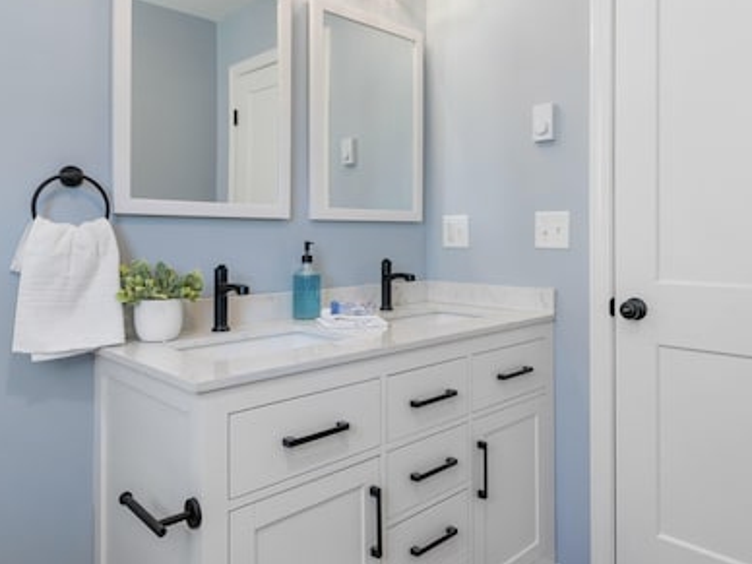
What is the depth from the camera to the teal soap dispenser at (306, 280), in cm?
172.5
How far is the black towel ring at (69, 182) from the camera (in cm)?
132.5
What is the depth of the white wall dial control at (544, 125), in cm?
185.3
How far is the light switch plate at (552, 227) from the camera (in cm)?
185.1
